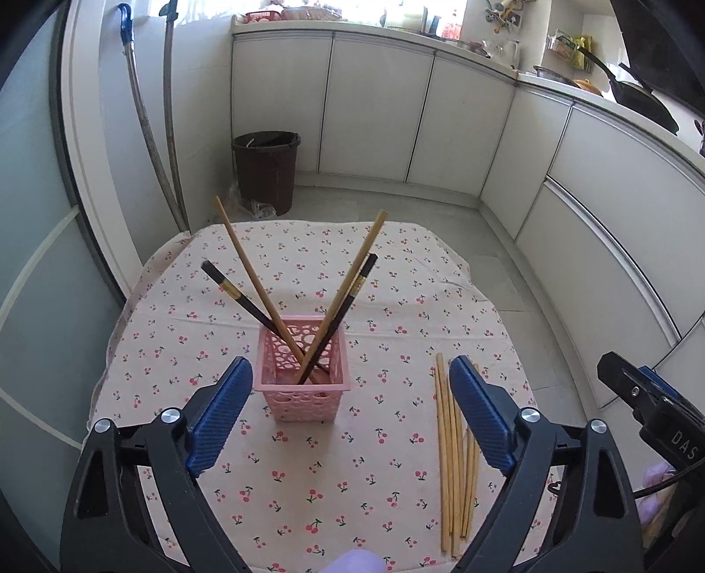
### Please report the distance between the lens and point x=413, y=485.
9.0 inches or so.

### Between point x=183, y=210 and point x=234, y=310, which is at greater depth?
I think point x=183, y=210.

### What is the Euclidean distance between point x=328, y=471 and point x=183, y=210?
approx 26.2 inches

### Checking: how far is point x=328, y=471 from my camera right now?
Roughly 9.2 inches.

### Based on this photo, what's the distance between point x=402, y=408 and point x=267, y=100?
Roughly 44.9 inches.

